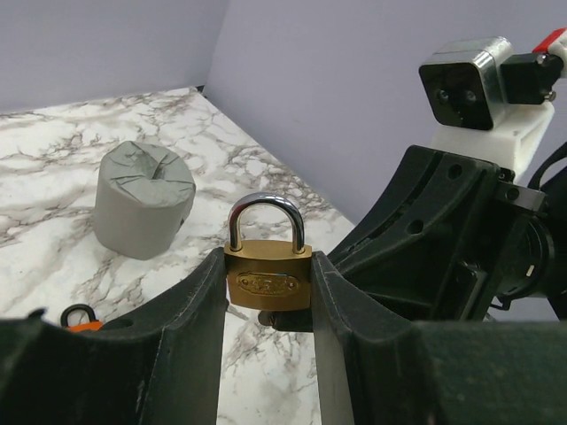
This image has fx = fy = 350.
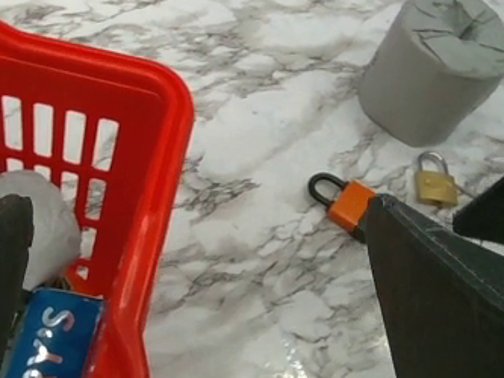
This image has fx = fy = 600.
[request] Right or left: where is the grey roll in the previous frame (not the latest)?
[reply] left
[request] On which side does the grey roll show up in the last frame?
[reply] right
